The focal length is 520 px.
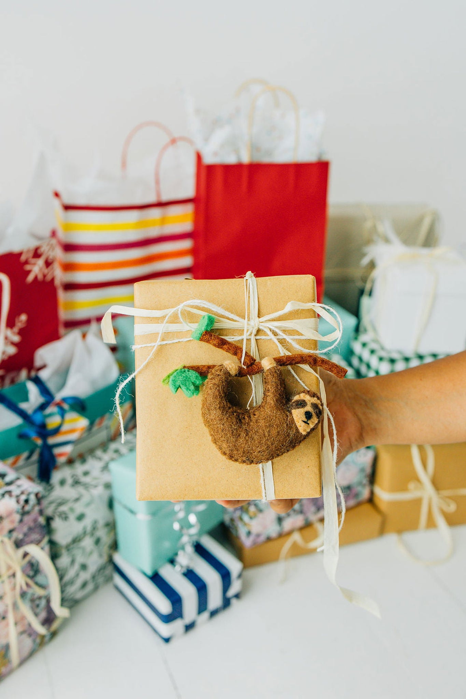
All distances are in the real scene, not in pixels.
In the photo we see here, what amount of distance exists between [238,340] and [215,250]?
620mm

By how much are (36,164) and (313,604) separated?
1003 millimetres

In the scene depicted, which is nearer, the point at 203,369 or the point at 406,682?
the point at 203,369

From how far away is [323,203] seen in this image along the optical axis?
43.9 inches

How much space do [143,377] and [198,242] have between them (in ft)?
2.08

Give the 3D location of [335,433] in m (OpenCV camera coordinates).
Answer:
(0.11, 0.09, 0.58)

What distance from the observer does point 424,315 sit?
3.85 feet

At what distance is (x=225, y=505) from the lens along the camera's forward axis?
65 cm

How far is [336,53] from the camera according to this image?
145 cm

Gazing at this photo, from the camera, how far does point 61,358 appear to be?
1060 millimetres

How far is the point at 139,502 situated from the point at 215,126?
0.76m

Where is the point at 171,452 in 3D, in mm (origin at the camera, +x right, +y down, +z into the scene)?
(-64, 107, 544)

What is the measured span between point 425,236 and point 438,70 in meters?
0.56

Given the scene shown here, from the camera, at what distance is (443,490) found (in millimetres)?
1215

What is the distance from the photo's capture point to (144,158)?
4.28 ft

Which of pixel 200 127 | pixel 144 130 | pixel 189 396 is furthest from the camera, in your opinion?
pixel 144 130

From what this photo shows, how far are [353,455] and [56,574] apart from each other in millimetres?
632

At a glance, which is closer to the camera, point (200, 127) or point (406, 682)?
point (406, 682)

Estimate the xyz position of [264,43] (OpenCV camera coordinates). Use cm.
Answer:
(8, -79, 134)

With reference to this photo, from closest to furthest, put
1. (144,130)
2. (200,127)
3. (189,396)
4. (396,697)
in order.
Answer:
(189,396), (396,697), (200,127), (144,130)

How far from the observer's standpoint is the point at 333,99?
4.90 ft

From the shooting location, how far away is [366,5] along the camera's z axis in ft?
4.74
